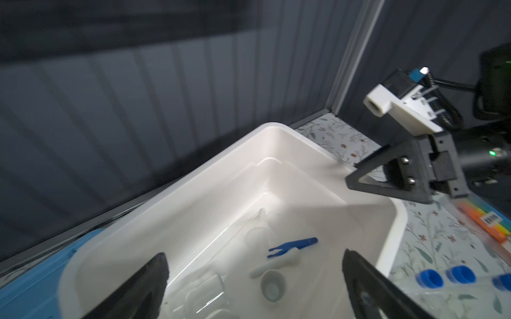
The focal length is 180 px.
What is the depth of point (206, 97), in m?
0.382
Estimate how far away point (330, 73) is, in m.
0.598
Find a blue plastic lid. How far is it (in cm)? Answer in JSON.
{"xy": [428, 278], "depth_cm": 18.5}
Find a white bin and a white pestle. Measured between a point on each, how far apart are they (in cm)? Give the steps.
White bin: pixel (203, 222), depth ≈ 31.6 cm
White pestle: pixel (290, 258), depth ≈ 33.8 cm
Difference in the image plane ≈ 17.3 cm
Depth difference = 33.8 − 31.6 = 2.2 cm
Total distance = √(difference in the image plane² + depth difference²) = √(17.3² + 2.2²) = 17.4 cm
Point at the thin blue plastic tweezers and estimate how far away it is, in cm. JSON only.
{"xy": [304, 243], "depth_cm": 35.6}
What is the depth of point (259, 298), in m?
0.299
